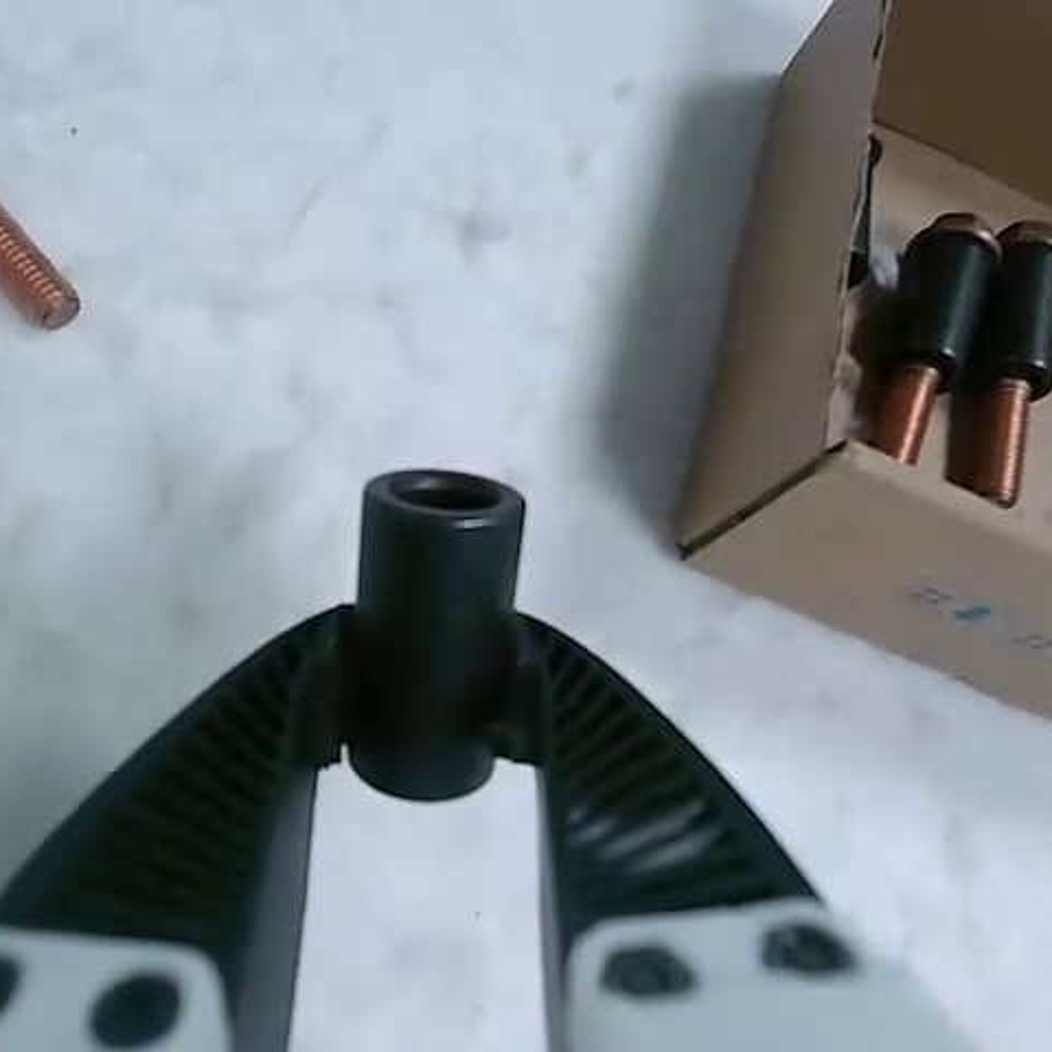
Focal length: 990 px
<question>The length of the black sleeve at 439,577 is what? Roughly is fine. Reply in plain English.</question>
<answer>End to end, the black sleeve at 439,577 spans about 4 cm.</answer>
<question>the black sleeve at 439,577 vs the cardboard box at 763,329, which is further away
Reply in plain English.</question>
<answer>Measured from the camera, the farther of the black sleeve at 439,577 and the cardboard box at 763,329 is the cardboard box.</answer>
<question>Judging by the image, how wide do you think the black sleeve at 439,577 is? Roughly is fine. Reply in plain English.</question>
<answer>The black sleeve at 439,577 is roughly 2 cm across.</answer>
